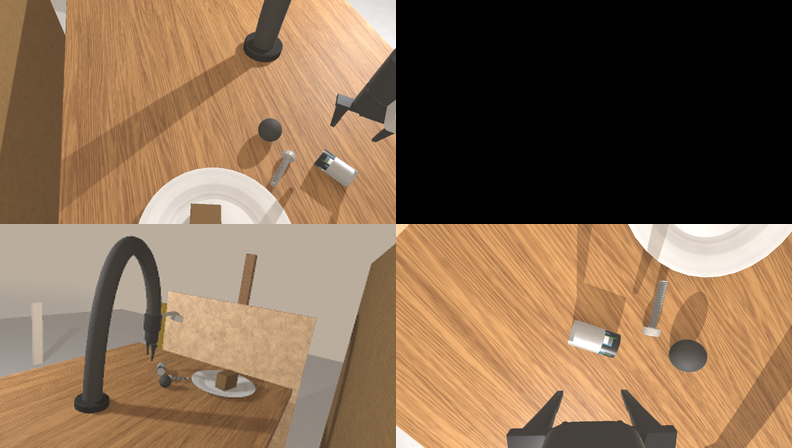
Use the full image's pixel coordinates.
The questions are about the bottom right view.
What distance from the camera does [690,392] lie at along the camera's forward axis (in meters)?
0.227

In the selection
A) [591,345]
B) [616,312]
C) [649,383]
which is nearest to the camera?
[591,345]

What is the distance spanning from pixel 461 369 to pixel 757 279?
432mm

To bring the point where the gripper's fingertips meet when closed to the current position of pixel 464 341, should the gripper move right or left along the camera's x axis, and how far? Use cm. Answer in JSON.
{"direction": "left", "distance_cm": 17.7}

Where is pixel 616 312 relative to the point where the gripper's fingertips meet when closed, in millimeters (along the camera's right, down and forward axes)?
(33, -92, 45)

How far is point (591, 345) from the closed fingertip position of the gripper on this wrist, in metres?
0.052

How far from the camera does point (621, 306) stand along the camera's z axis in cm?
19.9

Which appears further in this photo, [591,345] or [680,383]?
[680,383]

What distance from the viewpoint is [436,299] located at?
0.190 meters

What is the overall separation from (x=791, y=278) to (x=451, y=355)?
1.588 ft

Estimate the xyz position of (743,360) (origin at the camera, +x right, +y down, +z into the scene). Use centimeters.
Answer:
(22.6, 3.7, 22.0)

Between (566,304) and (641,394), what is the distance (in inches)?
6.90

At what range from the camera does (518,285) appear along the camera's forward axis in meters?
0.190

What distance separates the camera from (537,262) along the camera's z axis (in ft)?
0.609

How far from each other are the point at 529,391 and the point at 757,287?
35.5 centimetres

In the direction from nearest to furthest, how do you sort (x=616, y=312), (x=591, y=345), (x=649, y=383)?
1. (x=591, y=345)
2. (x=616, y=312)
3. (x=649, y=383)

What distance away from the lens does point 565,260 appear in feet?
0.611

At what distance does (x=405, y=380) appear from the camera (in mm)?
208

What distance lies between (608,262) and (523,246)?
108mm

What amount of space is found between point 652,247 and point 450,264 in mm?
252

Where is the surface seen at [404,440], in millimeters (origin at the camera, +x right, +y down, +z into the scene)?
(-1498, 828, 1152)

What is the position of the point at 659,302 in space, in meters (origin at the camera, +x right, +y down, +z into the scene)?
(0.082, -0.043, 0.184)

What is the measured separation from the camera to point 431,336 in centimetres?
19.8

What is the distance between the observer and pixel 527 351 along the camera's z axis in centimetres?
20.6

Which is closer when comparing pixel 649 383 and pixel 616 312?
pixel 616 312

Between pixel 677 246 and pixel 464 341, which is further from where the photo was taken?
pixel 464 341
